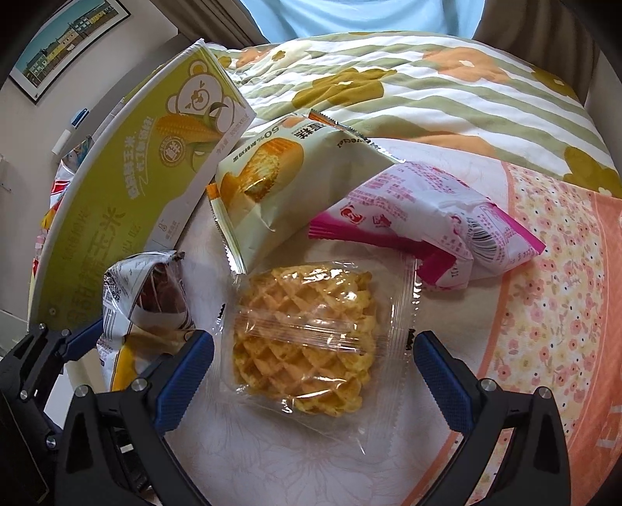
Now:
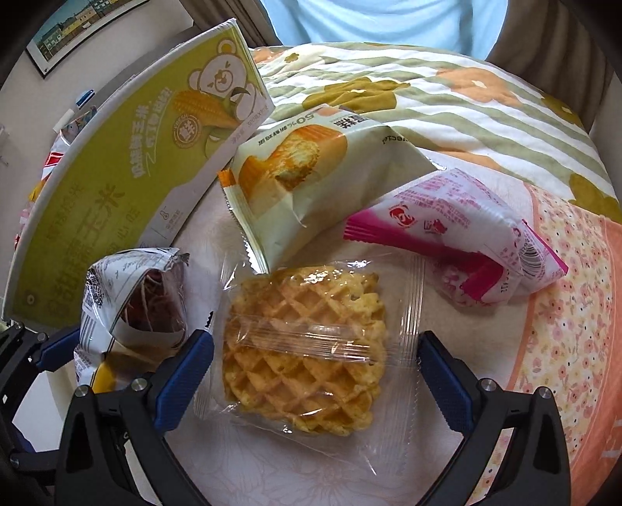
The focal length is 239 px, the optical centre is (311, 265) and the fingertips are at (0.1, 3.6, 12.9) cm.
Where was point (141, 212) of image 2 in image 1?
[142, 227]
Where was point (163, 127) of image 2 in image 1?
[150, 152]
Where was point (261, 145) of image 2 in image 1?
[235, 162]
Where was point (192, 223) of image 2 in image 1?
[190, 231]
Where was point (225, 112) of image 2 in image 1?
[206, 127]
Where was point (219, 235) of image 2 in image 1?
[213, 241]
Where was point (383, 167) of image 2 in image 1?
[344, 167]
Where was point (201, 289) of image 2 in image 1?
[202, 289]
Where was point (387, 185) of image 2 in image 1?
[351, 183]
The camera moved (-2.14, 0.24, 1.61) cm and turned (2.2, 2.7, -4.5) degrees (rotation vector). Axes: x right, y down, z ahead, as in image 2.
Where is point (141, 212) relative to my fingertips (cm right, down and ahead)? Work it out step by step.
Same point in image 1: (142, 227)
Lens distortion: too large to triangulate
Depth ≈ 13.5 cm
Right of the camera ≈ -12.1 cm
Down from the camera ≈ -3.8 cm
From the fingertips = (right, down, depth) - fingertips = (-12.1, -3.8, 13.5) - (0.1, 3.6, 12.9) = (-12.2, -7.4, 0.6) cm
If I closed now, would that point be between the fingertips? no
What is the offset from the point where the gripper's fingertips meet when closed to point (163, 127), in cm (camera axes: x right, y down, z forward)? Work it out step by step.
Same point in image 1: (150, 152)
Lens distortion: large, but it has little effect on this depth
With the camera's turn undone = (150, 152) rotated by (-2.2, -2.7, 4.5) degrees = (146, 147)
Shift in y = 147 - 127 = 20 px
Pixels from centre = 147 - 265 = -118 px
Depth = (focal length * move down - pixels from centre * move ahead) / shift = (239 * 0.24 - (-118) * 1.61) / 20 = (57.36 - (-189.98)) / 20 = 247.34 / 20 = 12.4 cm
Right of the camera ≈ -10.6 cm
Down from the camera ≈ -9.8 cm
From the fingertips = (right, down, depth) - fingertips = (-10.6, -9.8, 12.4) - (0.1, 3.6, 12.9) = (-10.7, -13.4, -0.5) cm
If I closed now, would that point be between the fingertips? no
